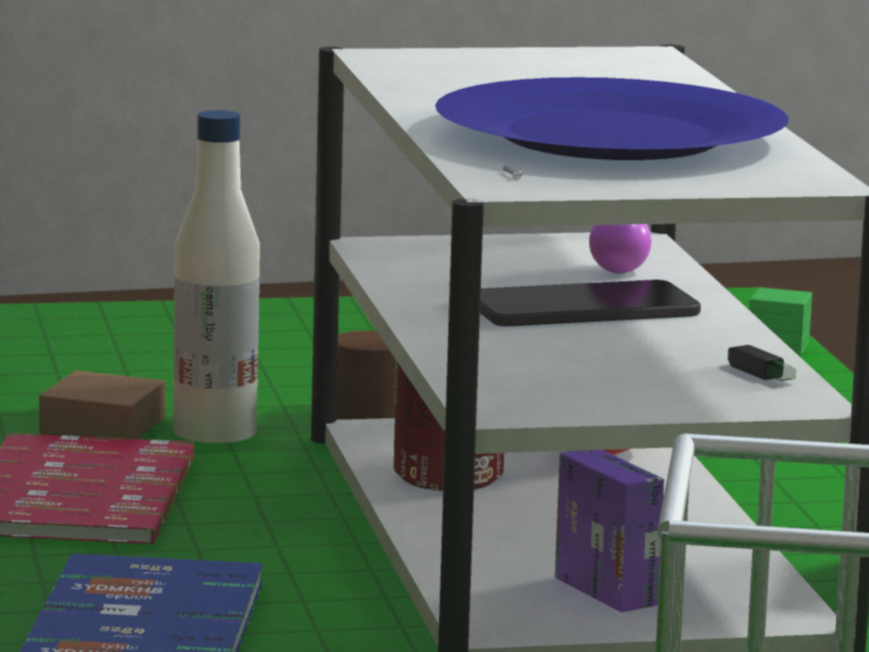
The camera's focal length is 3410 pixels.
[INFO] 3D distance between point (798, 344) and the box at (102, 406) (feet): 1.9
[INFO] 3D distance between the book at (89, 486) and the bottle at (216, 295) (feet): 0.6
[INFO] 3D distance between point (94, 539) and the ball at (620, 246) (feet): 1.3
[INFO] 3D distance between point (669, 131) and point (757, 501) (feet): 1.1
[INFO] 3D distance between point (711, 458) and point (527, 588) (feet): 1.2
[INFO] depth to the book at (89, 486) (feet): 7.5
[INFO] camera-to-box at (102, 406) distance (feet): 7.9
[INFO] farther from lens, the ball at (620, 246) or point (798, 344): point (798, 344)
